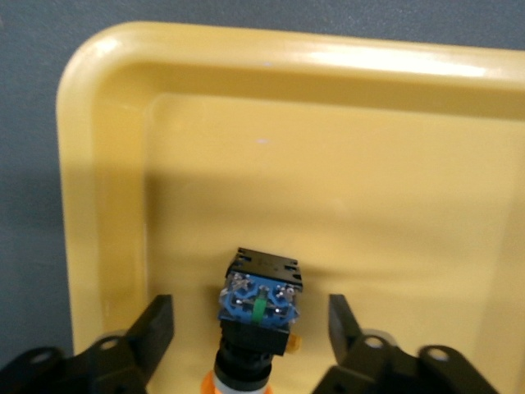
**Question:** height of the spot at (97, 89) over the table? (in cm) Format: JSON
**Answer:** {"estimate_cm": 3.5}

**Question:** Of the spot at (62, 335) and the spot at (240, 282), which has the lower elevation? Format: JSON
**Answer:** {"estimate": "spot at (62, 335)"}

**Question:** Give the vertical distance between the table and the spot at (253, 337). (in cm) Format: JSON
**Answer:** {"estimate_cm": 3.6}

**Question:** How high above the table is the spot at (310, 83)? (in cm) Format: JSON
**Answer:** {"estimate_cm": 2.2}

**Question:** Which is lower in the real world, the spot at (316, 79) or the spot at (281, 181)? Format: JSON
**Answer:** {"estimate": "spot at (281, 181)"}

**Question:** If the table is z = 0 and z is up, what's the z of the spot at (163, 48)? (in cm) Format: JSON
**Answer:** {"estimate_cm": 3.2}

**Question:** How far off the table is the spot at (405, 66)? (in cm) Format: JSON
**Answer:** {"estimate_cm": 3.1}

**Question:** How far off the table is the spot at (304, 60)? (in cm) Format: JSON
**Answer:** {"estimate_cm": 3.1}

